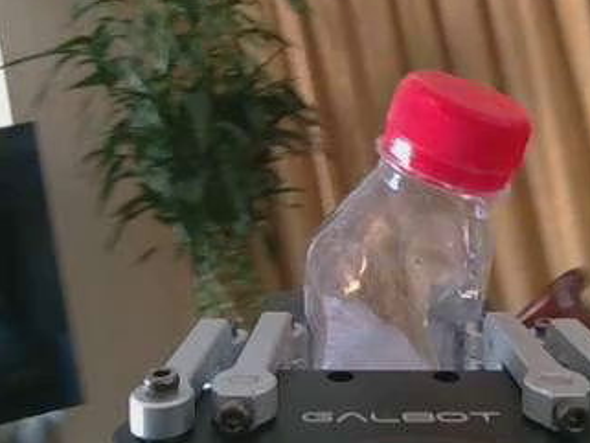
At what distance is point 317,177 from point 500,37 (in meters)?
0.896

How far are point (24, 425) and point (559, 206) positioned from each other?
6.317 ft

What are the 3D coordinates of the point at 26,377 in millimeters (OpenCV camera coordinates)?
(-856, 494, 2428)

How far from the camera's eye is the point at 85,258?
2.844 m

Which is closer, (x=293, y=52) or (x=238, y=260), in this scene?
(x=238, y=260)

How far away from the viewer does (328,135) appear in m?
2.739

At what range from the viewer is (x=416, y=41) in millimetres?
2463

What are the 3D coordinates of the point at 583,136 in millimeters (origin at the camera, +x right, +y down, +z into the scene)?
(896, -261, 2164)

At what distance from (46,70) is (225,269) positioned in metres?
1.199

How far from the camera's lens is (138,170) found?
2.216 meters

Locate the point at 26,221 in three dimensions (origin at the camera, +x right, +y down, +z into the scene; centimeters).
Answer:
(-87.5, -0.6, 242.7)

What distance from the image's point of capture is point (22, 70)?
2.732 m

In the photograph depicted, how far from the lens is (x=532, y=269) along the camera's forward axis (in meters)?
2.350

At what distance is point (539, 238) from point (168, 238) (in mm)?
1512

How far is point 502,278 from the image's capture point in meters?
2.296

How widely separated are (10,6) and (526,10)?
74.61 inches

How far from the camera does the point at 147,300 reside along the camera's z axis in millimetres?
3034

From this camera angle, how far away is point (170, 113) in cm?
212.4

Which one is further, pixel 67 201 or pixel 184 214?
pixel 67 201

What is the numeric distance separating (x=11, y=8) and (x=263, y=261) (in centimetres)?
140.0
